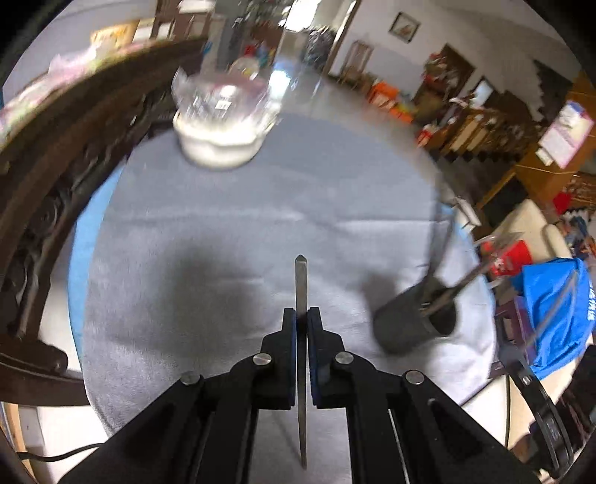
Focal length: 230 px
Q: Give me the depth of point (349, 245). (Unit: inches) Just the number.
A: 14.9
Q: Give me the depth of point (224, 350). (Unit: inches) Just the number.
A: 9.4
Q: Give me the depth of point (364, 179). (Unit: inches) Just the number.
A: 20.0
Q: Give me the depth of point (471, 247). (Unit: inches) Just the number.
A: 20.1
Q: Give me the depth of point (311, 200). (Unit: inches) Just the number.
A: 16.2
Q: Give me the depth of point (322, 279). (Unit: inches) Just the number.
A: 12.9
